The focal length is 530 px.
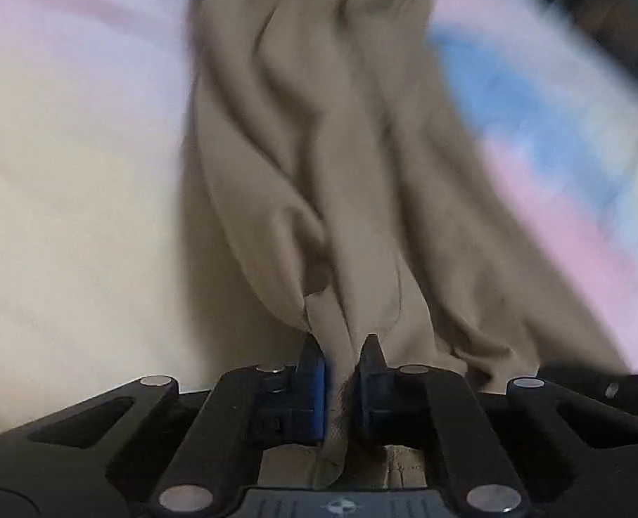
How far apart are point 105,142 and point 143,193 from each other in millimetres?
33

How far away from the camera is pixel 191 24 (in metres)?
0.301

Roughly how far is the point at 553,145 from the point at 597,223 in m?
0.100

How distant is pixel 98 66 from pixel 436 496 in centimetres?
26.2

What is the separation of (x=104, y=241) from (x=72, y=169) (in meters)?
0.039

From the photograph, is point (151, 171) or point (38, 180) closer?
point (38, 180)

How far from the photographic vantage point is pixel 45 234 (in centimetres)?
19.2

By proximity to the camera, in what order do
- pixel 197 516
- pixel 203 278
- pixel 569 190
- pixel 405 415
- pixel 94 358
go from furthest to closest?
pixel 569 190
pixel 203 278
pixel 94 358
pixel 405 415
pixel 197 516

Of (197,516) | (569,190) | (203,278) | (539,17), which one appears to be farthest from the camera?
(539,17)

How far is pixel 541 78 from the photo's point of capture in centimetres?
59.7

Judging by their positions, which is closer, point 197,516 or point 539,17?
point 197,516

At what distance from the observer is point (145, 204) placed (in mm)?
223

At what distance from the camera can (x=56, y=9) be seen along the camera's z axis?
0.817ft

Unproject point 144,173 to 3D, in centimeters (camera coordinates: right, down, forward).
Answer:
(-8.1, -3.8, 23.1)

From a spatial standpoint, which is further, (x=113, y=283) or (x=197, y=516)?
(x=113, y=283)

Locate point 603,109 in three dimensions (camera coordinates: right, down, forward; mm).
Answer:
(425, -217, 678)

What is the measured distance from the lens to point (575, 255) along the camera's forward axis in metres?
0.395

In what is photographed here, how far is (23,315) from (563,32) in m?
0.885

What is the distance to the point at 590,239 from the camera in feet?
1.409

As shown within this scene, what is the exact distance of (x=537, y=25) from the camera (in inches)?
27.36

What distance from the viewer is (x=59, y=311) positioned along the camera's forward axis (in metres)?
0.180

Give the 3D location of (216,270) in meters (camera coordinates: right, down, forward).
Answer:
(-0.044, 0.005, 0.223)

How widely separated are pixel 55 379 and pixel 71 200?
0.079 metres
